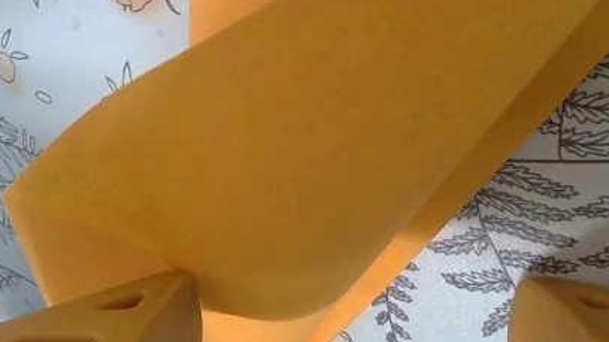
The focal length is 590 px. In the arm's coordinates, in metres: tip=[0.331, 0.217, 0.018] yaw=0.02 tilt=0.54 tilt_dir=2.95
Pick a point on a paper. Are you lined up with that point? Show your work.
Paper: pixel (388, 57)
Spot straight below the gripper: (380, 281)
Gap right in the picture: about 0.004 m
Gap up in the picture: about 0.041 m
Picture right, in the arm's axes = (cos(yaw), sin(yaw)) = (cos(0.02), sin(0.02)) = (1.000, 0.020)
Picture up, in the arm's axes = (-sin(yaw), cos(yaw)) = (-0.020, 1.000)
Move = gap right * picture right + gap up * picture up = 0.004 * (1.000, 0.020) + 0.041 * (-0.020, 1.000) = (0.003, 0.041) m
Goal = tip + move = (0.331, 0.217) + (0.003, 0.041) = (0.334, 0.258) m
Distance to move = sqrt(0.003^2 + 0.041^2) = 0.041 m
Lined up (within 0.02 m)? 0.041 >= 0.02, so no
